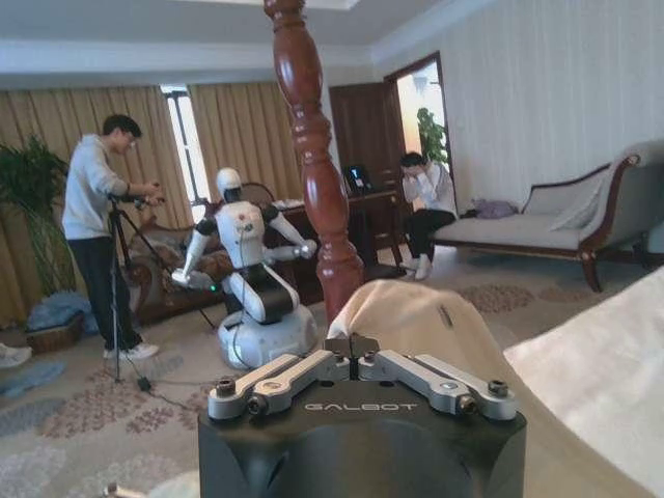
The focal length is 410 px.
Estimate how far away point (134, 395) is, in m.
2.19
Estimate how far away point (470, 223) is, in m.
3.62
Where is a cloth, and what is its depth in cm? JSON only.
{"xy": [93, 181], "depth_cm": 243.2}
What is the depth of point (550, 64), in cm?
322.3
